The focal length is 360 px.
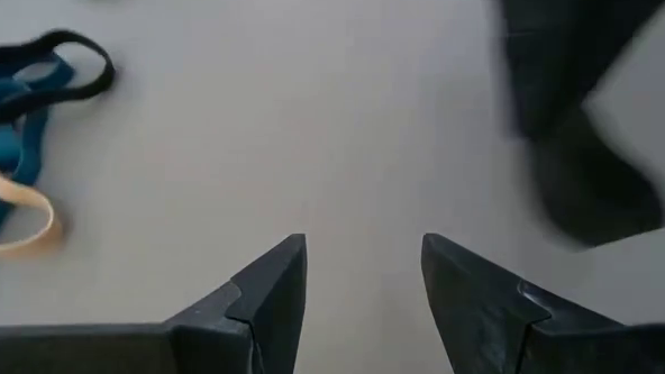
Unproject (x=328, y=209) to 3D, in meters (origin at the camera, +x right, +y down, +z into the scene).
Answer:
(-0.002, 0.014, 0.219)

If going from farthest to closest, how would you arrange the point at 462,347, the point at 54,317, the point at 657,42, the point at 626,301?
the point at 657,42
the point at 54,317
the point at 626,301
the point at 462,347

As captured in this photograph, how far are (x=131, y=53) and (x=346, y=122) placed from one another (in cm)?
18.1

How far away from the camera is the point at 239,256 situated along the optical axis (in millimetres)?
213

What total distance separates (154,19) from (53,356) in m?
0.320

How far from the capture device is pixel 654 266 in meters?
0.189

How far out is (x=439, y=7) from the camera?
0.268 metres

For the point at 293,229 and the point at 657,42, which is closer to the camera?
the point at 293,229

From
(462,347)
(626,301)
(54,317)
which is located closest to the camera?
(462,347)

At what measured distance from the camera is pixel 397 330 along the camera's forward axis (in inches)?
7.51

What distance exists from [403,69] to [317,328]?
0.176m

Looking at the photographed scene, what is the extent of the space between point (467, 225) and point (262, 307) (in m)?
0.169

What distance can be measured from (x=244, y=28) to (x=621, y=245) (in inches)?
11.18

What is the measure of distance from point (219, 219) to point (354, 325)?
4.00 inches

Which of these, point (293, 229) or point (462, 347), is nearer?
point (462, 347)

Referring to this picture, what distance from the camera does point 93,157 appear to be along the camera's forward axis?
0.249 metres

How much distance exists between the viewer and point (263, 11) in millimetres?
283

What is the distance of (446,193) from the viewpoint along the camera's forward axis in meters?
0.215

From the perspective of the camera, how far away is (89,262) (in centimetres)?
22.1

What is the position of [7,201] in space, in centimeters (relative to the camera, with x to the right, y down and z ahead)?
(-21.3, 1.0, 23.4)

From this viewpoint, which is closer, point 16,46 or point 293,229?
point 293,229

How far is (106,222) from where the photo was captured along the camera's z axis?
229 mm

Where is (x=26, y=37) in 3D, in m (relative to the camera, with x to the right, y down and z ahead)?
(-0.254, -0.124, 0.298)
